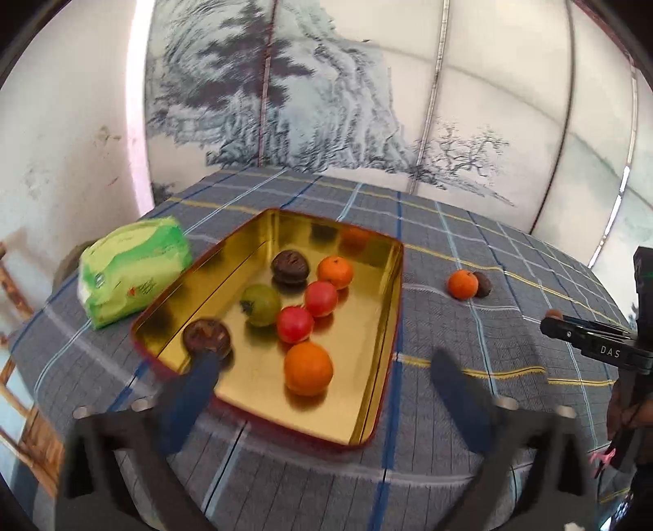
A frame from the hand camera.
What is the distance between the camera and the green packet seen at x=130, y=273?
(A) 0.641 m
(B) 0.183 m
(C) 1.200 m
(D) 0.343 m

(B) 0.183 m

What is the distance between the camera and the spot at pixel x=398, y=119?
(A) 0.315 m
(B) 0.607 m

(B) 0.607 m

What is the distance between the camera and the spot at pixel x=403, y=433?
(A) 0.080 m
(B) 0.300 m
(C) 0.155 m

(C) 0.155 m

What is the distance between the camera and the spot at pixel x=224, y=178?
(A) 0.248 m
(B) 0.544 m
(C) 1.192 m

(B) 0.544 m

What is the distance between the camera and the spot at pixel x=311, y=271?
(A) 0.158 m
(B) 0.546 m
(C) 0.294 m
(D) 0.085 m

(C) 0.294 m

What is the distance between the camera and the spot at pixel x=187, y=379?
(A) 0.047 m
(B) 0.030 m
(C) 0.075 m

(C) 0.075 m

